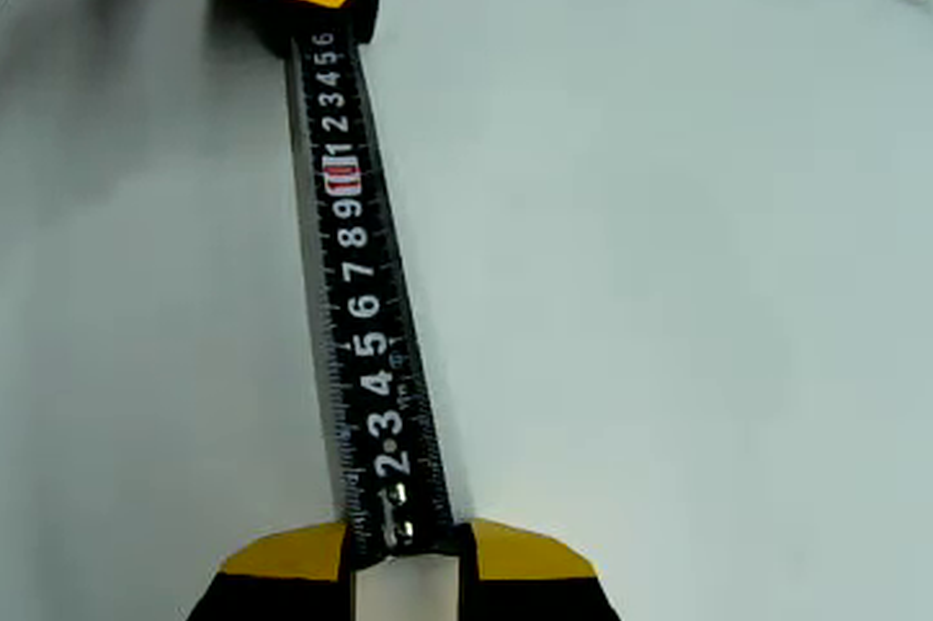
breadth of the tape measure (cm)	2.2
